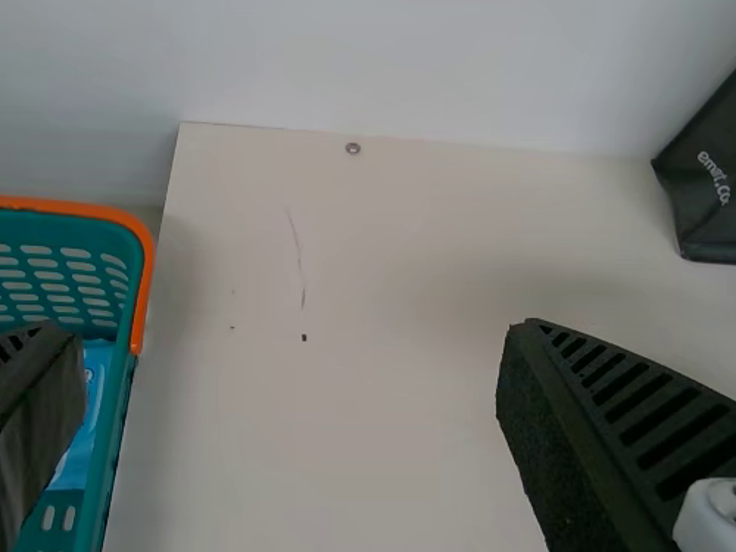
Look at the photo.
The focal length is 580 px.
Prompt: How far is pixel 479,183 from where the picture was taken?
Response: 56.9 cm.

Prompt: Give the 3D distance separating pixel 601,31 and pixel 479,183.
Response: 16.2 cm.

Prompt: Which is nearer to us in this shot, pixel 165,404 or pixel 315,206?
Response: Pixel 165,404.

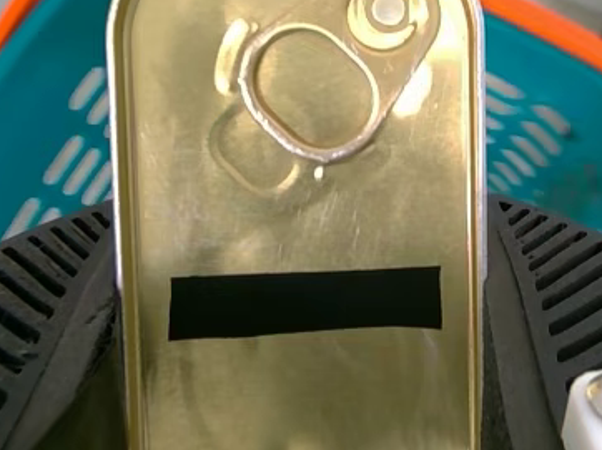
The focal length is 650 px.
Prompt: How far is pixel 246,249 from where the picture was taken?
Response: 10.1 cm.

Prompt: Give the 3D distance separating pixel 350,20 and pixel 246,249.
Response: 3.8 cm.

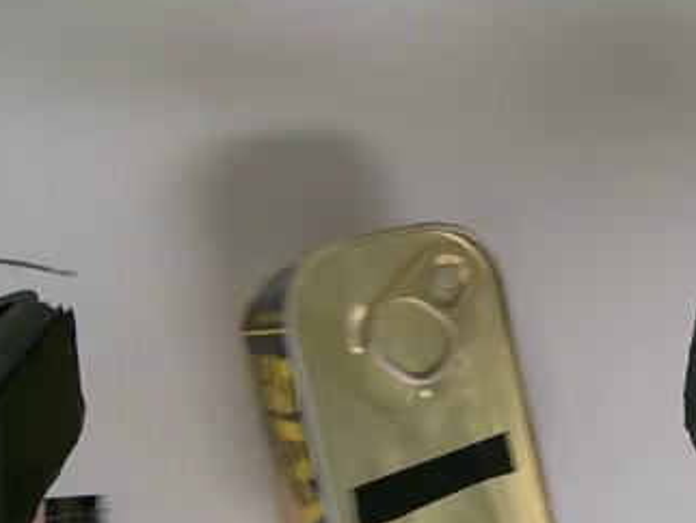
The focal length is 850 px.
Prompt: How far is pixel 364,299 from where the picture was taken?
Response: 20.0 cm.

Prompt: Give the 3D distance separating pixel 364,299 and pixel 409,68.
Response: 10.2 cm.

